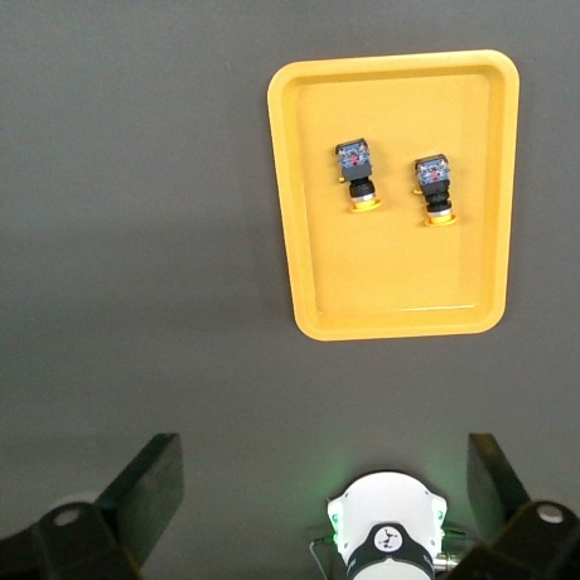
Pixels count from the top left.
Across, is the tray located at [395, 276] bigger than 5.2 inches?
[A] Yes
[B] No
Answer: A
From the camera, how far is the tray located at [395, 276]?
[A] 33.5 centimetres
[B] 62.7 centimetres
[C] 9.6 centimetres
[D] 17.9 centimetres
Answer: B
